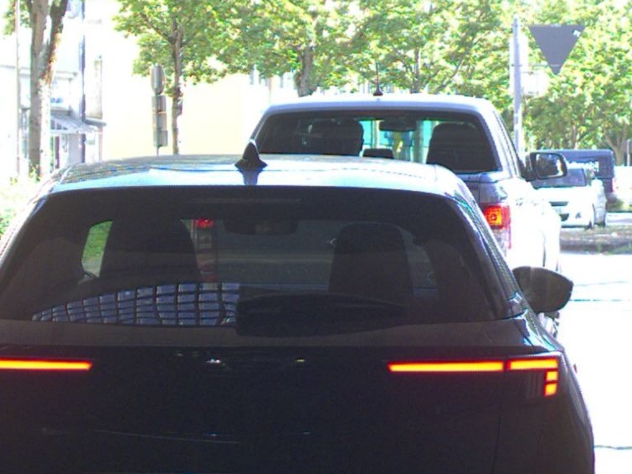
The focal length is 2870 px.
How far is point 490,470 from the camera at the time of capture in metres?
6.52

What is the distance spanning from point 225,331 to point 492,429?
0.65 metres

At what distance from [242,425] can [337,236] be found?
567 millimetres

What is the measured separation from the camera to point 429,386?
6.54 m

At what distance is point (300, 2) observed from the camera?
6589 centimetres

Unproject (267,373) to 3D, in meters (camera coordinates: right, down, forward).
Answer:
(-0.11, 0.31, 6.59)

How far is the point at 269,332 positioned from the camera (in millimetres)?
6637

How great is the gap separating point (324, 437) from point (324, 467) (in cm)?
7

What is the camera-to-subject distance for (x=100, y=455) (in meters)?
6.61

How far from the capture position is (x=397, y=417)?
22.1 ft

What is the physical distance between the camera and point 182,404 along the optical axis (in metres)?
6.57

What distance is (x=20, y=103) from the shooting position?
71.9 m

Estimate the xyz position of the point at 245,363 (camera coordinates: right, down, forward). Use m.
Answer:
(-0.16, 0.29, 6.62)

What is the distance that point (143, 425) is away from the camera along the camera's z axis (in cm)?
677

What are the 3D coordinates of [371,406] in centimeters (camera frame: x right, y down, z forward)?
(13, 39, 661)
